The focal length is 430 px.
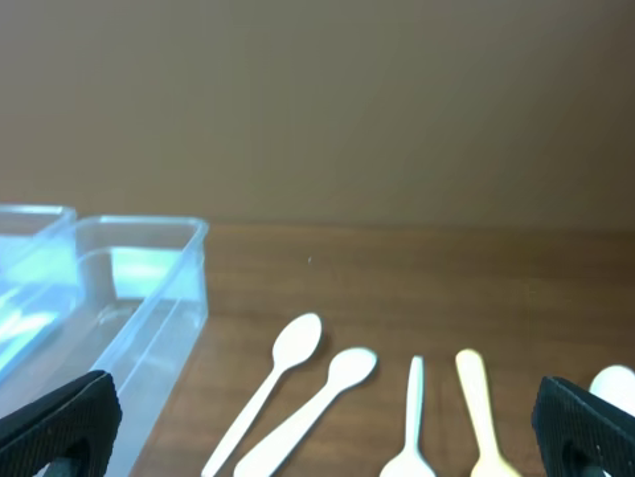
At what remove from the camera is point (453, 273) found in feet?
1.679

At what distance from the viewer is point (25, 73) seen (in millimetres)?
580

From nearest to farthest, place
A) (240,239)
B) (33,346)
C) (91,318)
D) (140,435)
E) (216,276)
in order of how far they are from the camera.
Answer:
1. (140,435)
2. (33,346)
3. (91,318)
4. (216,276)
5. (240,239)

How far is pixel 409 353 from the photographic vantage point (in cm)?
38.5

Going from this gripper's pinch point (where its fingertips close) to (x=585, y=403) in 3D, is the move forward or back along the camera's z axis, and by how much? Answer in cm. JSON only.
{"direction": "back", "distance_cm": 1.8}

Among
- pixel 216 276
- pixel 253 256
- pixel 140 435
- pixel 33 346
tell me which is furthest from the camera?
pixel 253 256

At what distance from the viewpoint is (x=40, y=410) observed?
2.89 inches

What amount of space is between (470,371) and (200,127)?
45.8 cm

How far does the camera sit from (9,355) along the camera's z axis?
380 mm

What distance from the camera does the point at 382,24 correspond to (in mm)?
513

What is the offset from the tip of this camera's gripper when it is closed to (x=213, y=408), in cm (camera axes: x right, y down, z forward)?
(-8.1, 9.5, 23.4)

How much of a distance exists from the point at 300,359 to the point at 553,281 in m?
0.318

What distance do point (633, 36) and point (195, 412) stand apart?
0.619 m

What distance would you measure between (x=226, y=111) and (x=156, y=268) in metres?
0.254

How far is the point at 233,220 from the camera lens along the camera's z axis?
0.655m

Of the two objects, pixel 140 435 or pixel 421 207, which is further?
pixel 421 207

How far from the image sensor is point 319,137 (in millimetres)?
585

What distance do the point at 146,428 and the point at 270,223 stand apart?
1.246 ft

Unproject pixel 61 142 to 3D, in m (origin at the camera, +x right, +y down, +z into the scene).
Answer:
(-0.370, -0.139, 0.622)

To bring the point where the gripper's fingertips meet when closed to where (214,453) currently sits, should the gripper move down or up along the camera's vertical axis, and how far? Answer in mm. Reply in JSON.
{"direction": "down", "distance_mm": 113}

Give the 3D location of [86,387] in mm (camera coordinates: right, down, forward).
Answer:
(-45, 29, 84)

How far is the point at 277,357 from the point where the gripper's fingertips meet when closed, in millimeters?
288

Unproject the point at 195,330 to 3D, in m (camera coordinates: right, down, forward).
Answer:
(-0.113, 0.085, 0.398)

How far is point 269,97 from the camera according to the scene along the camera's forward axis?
566 millimetres

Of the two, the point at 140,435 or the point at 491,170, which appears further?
the point at 491,170

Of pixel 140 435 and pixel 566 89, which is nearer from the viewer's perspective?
pixel 140 435

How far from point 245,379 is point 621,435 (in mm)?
322
